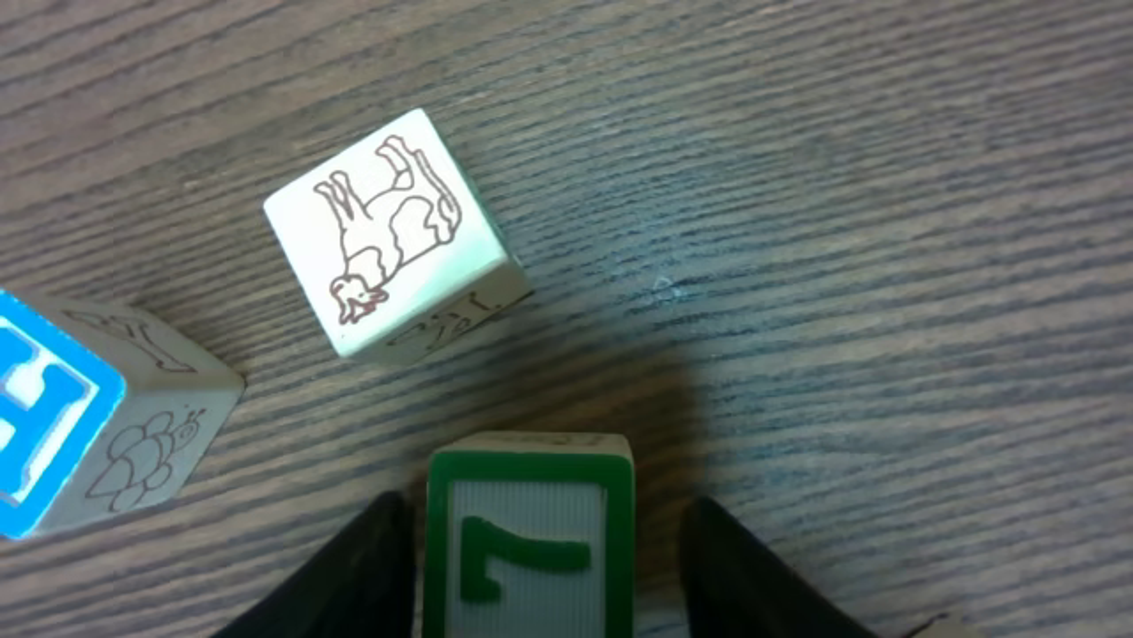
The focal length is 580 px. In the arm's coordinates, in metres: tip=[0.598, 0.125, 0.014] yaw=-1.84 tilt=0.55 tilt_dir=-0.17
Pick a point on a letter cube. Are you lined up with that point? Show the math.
Letter cube: at (528, 550)
Where the gripper would land: (559, 527)
Error right in the picture ≈ -0.002 m
Error up in the picture ≈ 0.001 m
Picture right, in the arm's axes = (cos(yaw), sin(yaw)) = (cos(-1.84), sin(-1.84)) = (-0.266, -0.964)
Picture up, in the arm's axes = (-sin(yaw), cos(yaw)) = (0.964, -0.266)
Move = error right · picture right + error up · picture up = -0.002 · (-0.266, -0.964) + 0.001 · (0.964, -0.266) = (0.001, 0.002) m
Target = tip + move = (0.598, 0.125) + (0.001, 0.002) = (0.599, 0.127) m
Distance to move = √(0.001² + 0.002²) = 0.002 m
Lined up (within 0.02 m)? 0.002 < 0.02, so yes
